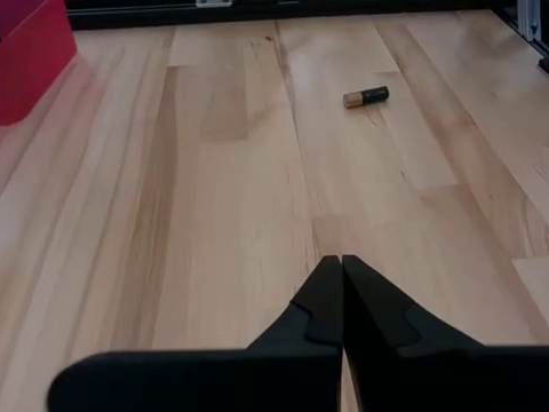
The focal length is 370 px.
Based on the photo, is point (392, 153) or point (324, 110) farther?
point (324, 110)

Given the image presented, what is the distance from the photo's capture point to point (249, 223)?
294 millimetres

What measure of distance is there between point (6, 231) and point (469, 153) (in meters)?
0.40

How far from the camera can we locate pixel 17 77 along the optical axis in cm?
38.6

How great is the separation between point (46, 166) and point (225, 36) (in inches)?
11.19

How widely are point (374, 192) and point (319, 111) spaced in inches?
4.88

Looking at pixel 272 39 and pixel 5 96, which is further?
pixel 272 39

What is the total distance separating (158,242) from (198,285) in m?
0.05

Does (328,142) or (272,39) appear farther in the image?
(272,39)

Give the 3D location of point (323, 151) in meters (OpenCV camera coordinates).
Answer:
(0.046, -0.051, 0.345)

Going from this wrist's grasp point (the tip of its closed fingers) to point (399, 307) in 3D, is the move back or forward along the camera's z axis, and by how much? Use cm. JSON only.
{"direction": "back", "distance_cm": 3.7}

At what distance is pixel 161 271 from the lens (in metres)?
0.27

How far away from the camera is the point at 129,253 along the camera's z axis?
0.928 ft

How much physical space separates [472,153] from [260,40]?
0.31m

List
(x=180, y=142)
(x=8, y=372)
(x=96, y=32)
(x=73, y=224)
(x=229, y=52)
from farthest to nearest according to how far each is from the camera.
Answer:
(x=96, y=32)
(x=229, y=52)
(x=180, y=142)
(x=73, y=224)
(x=8, y=372)

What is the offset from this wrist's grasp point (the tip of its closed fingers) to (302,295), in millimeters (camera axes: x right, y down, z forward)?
(-15, -1, -30)

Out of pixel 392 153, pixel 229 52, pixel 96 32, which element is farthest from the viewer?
pixel 96 32

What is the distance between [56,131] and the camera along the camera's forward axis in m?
0.39

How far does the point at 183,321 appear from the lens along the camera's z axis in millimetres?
244

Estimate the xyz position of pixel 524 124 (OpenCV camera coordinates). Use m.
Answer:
(0.257, -0.084, 0.356)

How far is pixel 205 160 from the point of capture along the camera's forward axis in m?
0.35

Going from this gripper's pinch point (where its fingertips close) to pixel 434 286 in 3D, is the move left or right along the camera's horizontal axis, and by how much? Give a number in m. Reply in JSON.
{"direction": "right", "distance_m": 0.089}

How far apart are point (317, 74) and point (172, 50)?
7.58 inches

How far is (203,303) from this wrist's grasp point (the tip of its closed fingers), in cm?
16.5

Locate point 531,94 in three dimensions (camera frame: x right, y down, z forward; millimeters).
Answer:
(290, -126, 391)

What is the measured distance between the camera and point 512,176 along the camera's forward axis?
0.31 meters

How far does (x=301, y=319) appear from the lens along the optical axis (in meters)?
0.07
